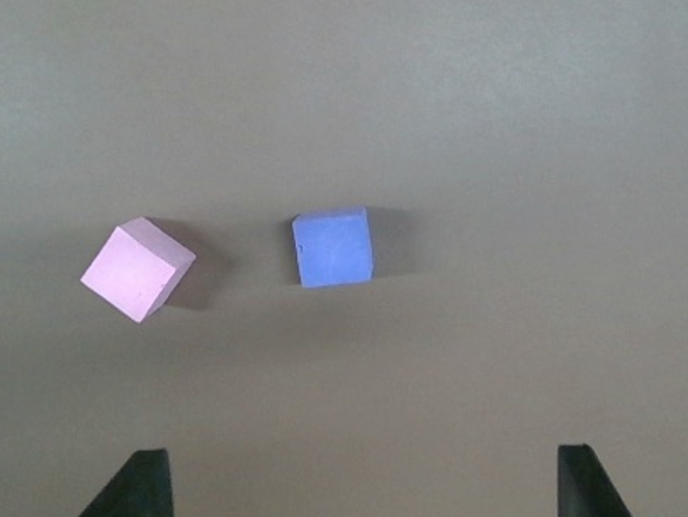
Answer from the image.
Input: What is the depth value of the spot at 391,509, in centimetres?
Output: 67.3 cm.
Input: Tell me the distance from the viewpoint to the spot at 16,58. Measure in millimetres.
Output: 615 mm.
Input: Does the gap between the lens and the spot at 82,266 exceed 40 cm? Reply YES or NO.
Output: YES.
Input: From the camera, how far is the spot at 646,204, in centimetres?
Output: 58.6 cm.
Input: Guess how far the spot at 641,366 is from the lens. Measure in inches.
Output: 24.3 in.
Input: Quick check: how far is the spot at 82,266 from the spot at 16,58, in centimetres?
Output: 19.8 cm.
